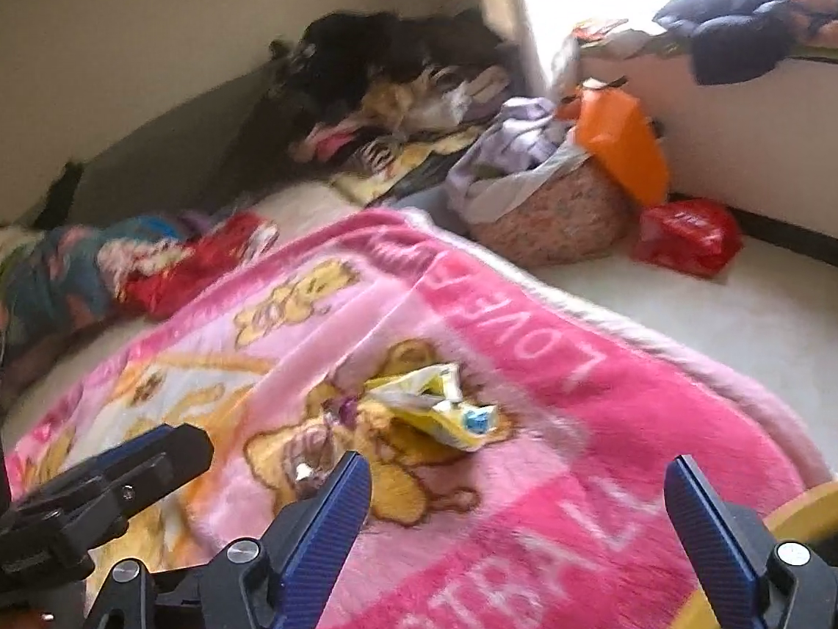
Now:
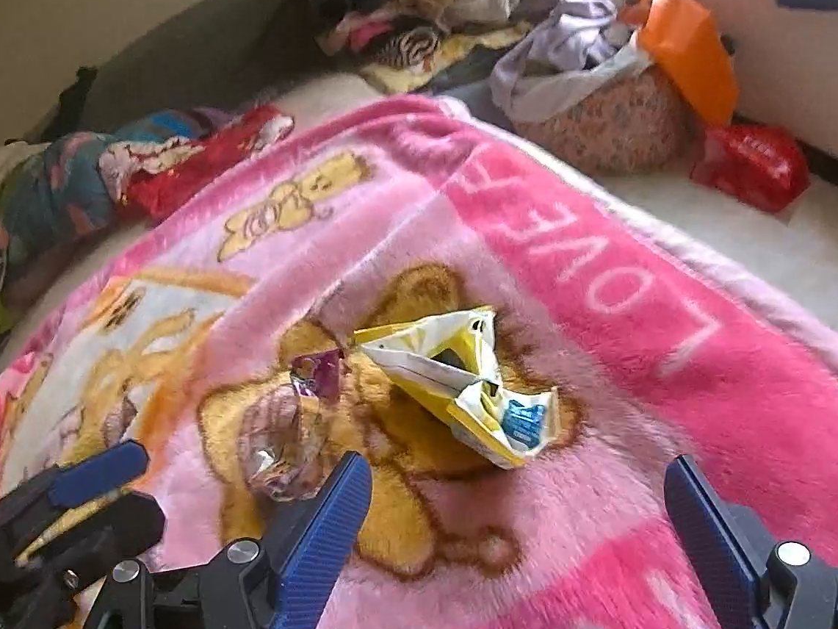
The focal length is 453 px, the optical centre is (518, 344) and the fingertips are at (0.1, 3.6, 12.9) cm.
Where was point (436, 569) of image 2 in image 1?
[428, 516]
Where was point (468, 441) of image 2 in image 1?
[444, 440]
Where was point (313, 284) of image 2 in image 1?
[325, 360]
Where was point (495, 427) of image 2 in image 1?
[460, 424]
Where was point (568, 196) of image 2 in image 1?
[505, 286]
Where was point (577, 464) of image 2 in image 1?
[514, 448]
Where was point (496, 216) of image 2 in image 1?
[455, 304]
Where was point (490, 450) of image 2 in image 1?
[458, 440]
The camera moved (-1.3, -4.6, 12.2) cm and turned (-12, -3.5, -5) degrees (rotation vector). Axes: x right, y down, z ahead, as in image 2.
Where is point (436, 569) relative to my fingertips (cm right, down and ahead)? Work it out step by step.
In image 1: (428, 516)
Lens distortion: significant, but it mostly cancels in the depth
Without the rotation = (428, 516) rotated by (12, 3.5, 5) degrees = (451, 406)
Shift in y = 406 − 569 = -163 px
Pixels from centre = 406 − 344 = 62 px
Depth = (focal length × move down − pixels from centre × move ahead) / shift = (453 × (-4.6) − 62 × 12.2) / (-163) = (-2083.8 − 756.4) / (-163) = -2840.2 / (-163) = 17.4 cm
Right of the camera ≈ -3.5 cm
Down from the camera ≈ 9.6 cm
From the fingertips = (right, down, depth) − fingertips = (-3.5, 9.6, 17.4) − (0.1, 3.6, 12.9) = (-3.6, 6.0, 4.5) cm
If I closed now, would that point be between the fingertips? no
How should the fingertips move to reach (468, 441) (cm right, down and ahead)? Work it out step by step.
In image 1: (444, 440)
Lens distortion: small
Without the rotation = (444, 440) rotated by (12, 3.5, 5) degrees = (470, 338)
Shift in y = 338 − 441 = -103 px
Pixels from centre = 338 − 344 = -6 px
Depth = (focal length × move down − pixels from centre × move ahead) / shift = (453 × (-4.6) − (-6) × 12.2) / (-103) = (-2083.8 − (-73.2)) / (-103) = -2010.6 / (-103) = 19.5 cm
Right of the camera = (x − centre x) × depth / focal length = (468 − 518) × 19.5 / 453 = -2.2 cm
Down from the camera = (y − centre y) × depth / focal length = (441 − 344) × 19.5 / 453 = 4.2 cm
From the fingertips = (right, down, depth) − fingertips = (-2.2, 4.2, 19.5) − (0.1, 3.6, 12.9) = (-2.3, 0.6, 6.6) cm
If I closed now, would that point be between the fingertips? no
